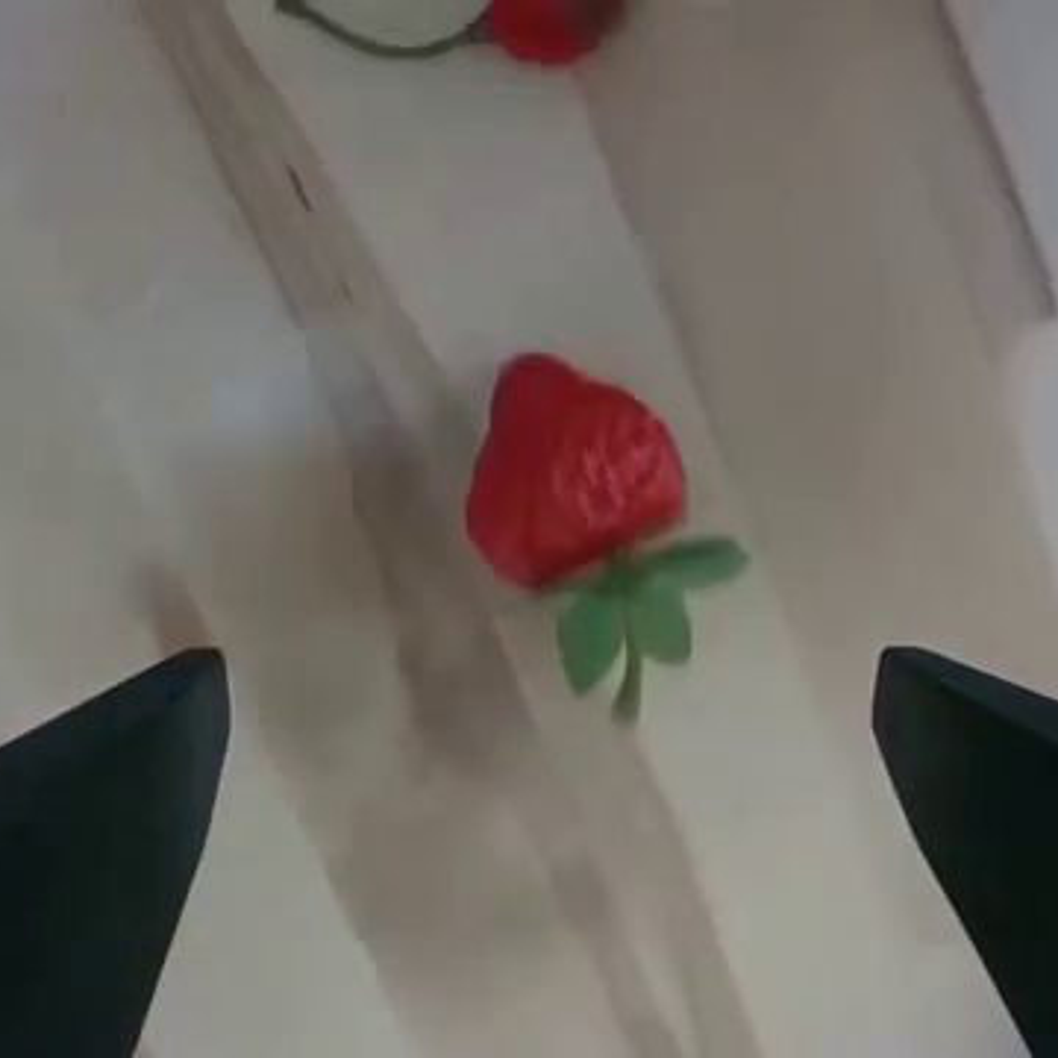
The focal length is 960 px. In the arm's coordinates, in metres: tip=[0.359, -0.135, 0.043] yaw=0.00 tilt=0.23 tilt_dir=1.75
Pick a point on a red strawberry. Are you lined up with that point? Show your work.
Red strawberry: at (571, 477)
Spot straight below the gripper: (575, 633)
Error right in the image ~ -0.001 m
Error up in the image ~ 0.022 m
Image right, in the arm's axes = (cos(yaw), sin(yaw)) = (cos(0.00), sin(0.00)) = (1.000, 0.000)
Image up, in the arm's axes = (-sin(yaw), cos(yaw)) = (0.000, 1.000)
Move = error right * image right + error up * image up = -0.001 * (1.000, 0.000) + 0.022 * (0.000, 1.000) = (-0.001, 0.022) m
Target = tip + move = (0.359, -0.135) + (-0.001, 0.022) = (0.358, -0.113) m
Length of the move = sqrt((-0.001)**2 + 0.022**2) = 0.022 m
Lined up (within 0.02 m)? 0.022 >= 0.02, so no
